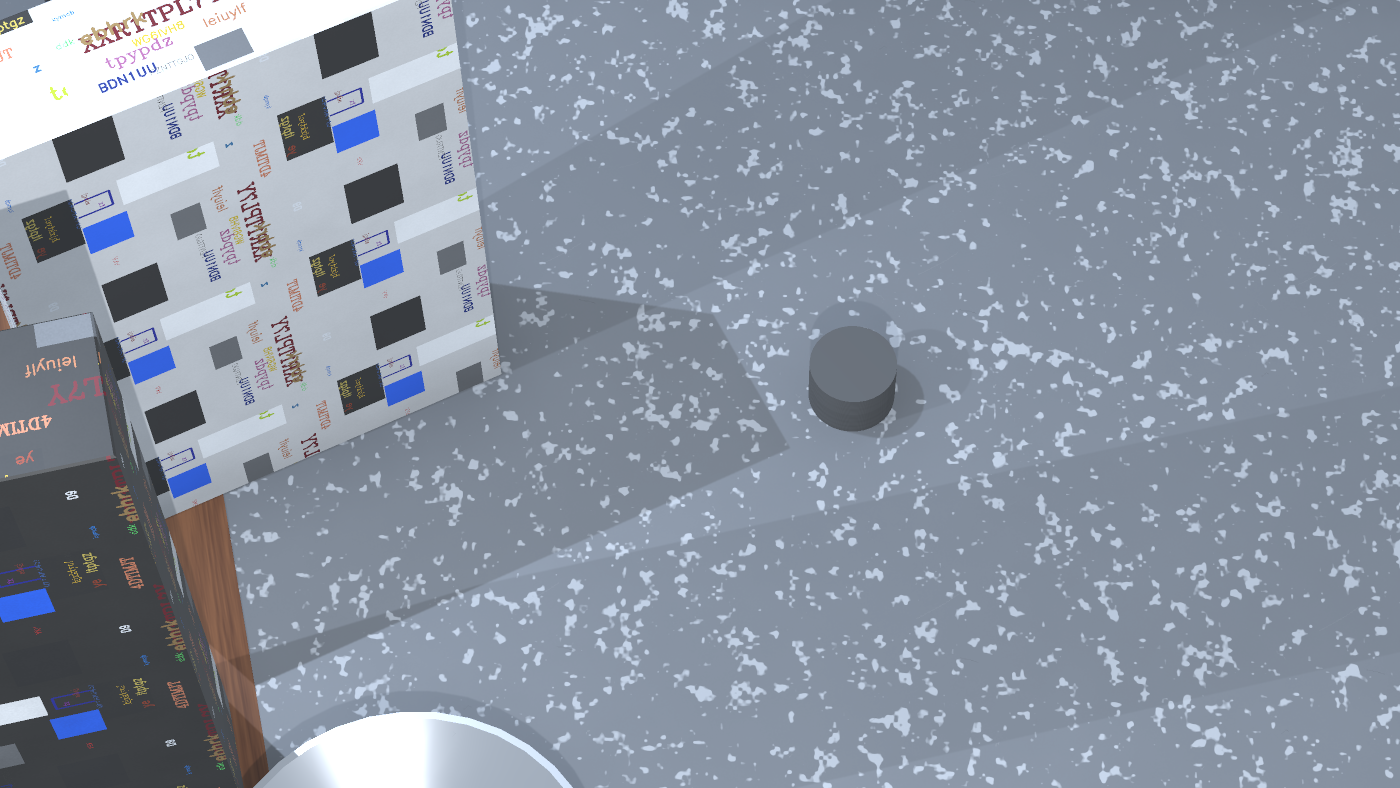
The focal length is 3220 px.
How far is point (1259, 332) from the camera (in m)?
1.39
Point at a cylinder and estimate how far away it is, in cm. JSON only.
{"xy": [852, 378], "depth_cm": 134.8}
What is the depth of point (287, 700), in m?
1.31
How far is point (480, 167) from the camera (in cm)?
143.2
